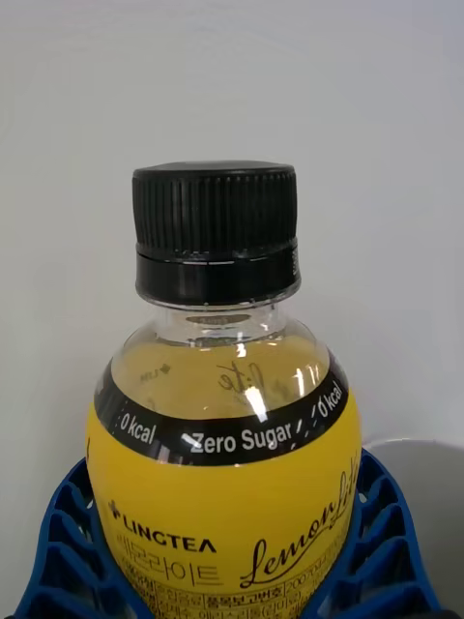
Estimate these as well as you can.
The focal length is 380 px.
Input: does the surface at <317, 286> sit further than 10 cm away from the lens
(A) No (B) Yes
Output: (B) Yes
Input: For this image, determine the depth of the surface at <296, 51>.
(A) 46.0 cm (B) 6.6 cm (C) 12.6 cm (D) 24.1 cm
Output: (D) 24.1 cm
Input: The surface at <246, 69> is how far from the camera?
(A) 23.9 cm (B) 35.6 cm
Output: (A) 23.9 cm
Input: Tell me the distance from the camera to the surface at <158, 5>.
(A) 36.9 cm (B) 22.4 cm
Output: (B) 22.4 cm
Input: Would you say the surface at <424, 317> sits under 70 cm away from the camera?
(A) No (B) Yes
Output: (B) Yes
